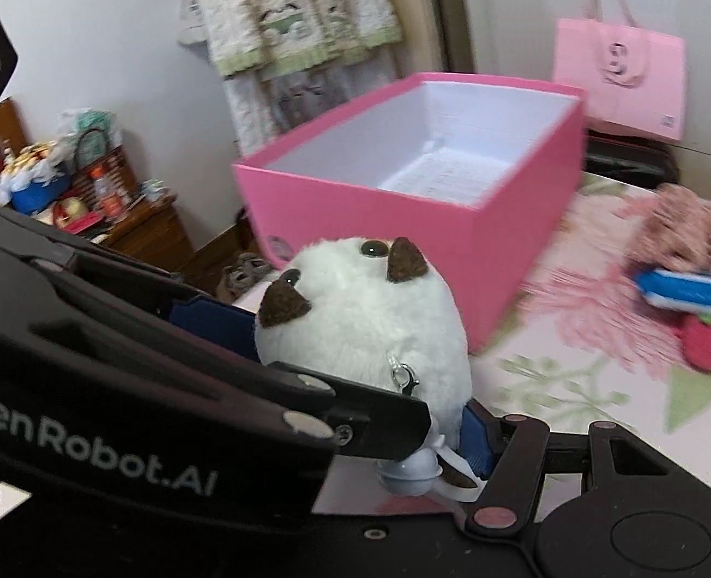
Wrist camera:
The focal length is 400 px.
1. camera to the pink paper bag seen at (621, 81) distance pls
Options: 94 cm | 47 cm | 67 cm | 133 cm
67 cm
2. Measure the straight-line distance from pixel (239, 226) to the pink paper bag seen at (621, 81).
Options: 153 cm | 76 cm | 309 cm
153 cm
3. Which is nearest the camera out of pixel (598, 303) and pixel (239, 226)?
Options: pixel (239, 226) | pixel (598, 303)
pixel (598, 303)
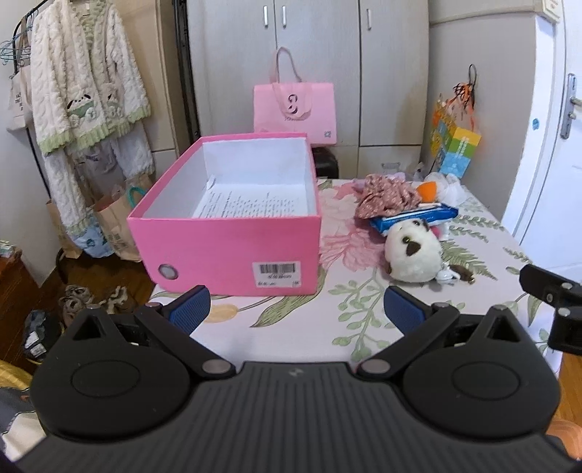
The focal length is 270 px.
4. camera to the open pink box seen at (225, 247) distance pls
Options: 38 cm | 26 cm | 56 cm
26 cm
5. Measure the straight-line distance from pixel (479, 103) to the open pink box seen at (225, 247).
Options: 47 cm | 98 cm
98 cm
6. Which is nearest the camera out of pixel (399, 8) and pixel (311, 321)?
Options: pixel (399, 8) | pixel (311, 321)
pixel (311, 321)
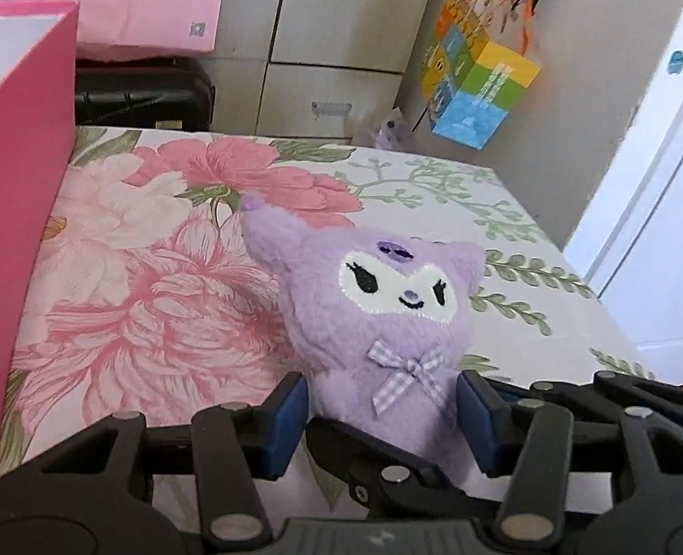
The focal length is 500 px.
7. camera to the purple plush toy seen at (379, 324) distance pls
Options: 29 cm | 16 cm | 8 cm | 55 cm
16 cm
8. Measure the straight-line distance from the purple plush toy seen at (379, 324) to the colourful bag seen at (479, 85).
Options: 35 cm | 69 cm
69 cm
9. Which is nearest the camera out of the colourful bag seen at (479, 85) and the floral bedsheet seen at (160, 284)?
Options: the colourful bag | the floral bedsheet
the floral bedsheet
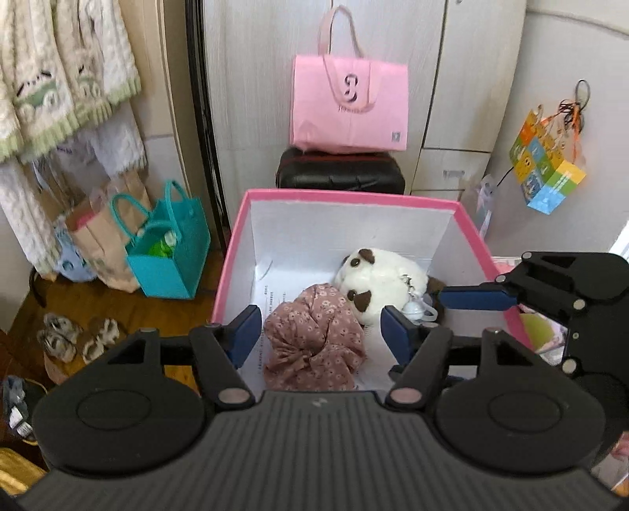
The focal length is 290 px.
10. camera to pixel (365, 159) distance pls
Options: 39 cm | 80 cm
80 cm
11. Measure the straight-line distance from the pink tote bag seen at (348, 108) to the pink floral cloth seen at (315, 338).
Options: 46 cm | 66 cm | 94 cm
66 cm
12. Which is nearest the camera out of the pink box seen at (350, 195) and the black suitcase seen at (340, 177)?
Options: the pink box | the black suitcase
the pink box
